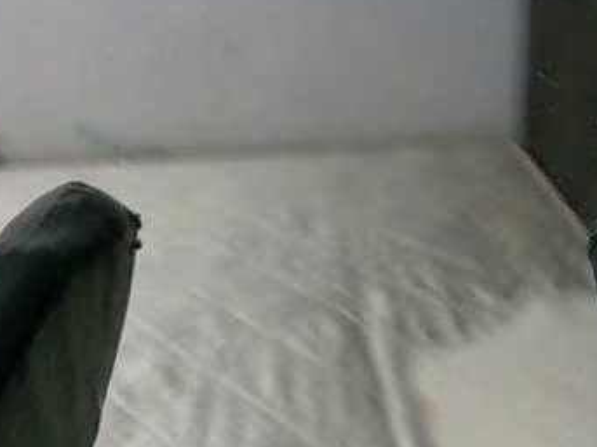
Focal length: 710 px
How far apart are the spot at pixel (39, 312) and the spot at pixel (335, 220) in real space, point to point? Report lengths in mm. Roughly is fine.
1043 millimeters

Judging from the image, how far is the spot at pixel (256, 247) from the spot at pixel (529, 277)? Report lengths in mm. Roughly is fine.
386 millimeters

The spot at pixel (39, 312) vs the spot at pixel (244, 355): is the first one farther from the camera? Answer yes or no.
No

What is the depth value of the spot at pixel (335, 220)? Report lengths in mm. Roughly is fine.
1108 millimeters

Depth of the spot at pixel (284, 279) from the viewer? Report lengths in mm. Roughly is fine.
967 millimeters

